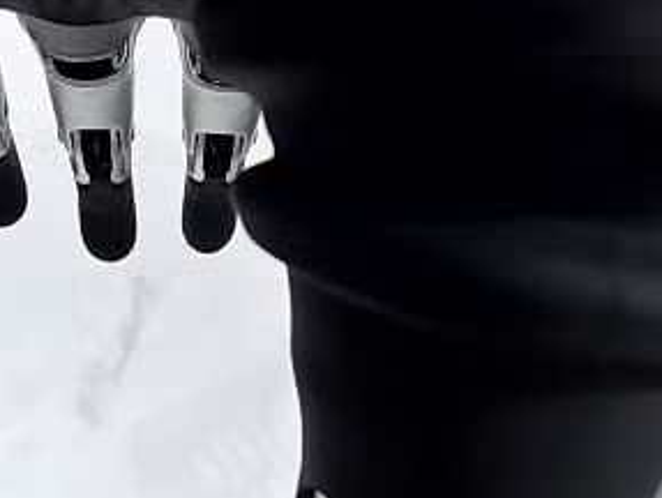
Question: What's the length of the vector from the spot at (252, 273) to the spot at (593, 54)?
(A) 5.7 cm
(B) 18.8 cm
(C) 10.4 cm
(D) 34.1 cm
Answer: (D)

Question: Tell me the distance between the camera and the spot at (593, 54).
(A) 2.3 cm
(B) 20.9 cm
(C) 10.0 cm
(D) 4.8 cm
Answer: (D)

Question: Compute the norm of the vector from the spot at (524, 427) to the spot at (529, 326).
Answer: 0.8 cm

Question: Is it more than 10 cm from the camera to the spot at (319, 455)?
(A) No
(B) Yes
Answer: (A)

